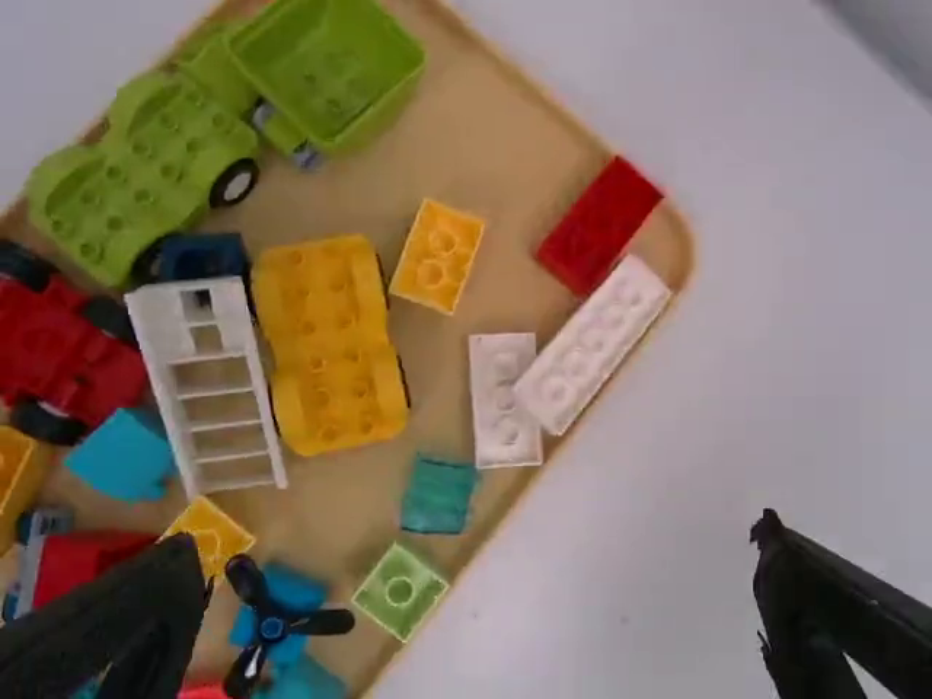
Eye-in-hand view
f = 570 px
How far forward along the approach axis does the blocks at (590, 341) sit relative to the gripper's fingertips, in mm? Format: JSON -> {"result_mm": 183}
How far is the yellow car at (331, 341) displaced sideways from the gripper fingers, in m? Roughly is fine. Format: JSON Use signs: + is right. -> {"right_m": -0.07}
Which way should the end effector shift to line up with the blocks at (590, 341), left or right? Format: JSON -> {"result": "right"}
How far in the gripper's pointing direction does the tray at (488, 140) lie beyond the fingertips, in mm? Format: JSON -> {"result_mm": 246}
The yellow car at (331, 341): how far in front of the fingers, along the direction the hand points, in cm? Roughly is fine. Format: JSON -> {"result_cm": 16}
